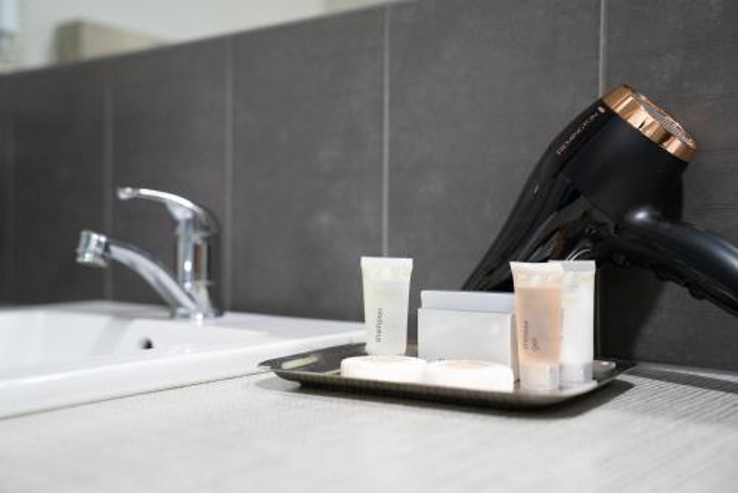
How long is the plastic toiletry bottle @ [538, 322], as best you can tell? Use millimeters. 85 mm
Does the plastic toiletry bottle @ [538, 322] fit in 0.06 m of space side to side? yes
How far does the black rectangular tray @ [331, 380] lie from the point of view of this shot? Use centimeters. 84.1 cm
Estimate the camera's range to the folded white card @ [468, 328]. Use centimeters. 86.3 cm
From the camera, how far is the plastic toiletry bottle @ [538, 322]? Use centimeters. 80.9 cm
